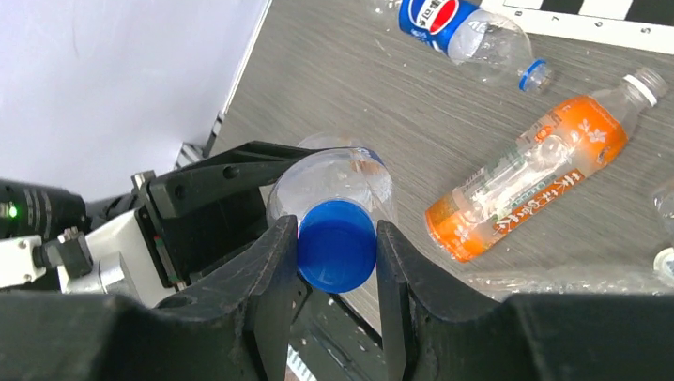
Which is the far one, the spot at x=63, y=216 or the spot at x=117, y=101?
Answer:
The spot at x=117, y=101
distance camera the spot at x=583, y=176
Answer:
12.8 in
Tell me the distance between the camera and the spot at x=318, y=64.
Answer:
22.4 in
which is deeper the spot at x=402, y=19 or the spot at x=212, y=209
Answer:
The spot at x=402, y=19
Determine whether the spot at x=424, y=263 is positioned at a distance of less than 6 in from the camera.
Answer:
Yes
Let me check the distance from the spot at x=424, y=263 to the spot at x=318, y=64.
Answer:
20.1 in
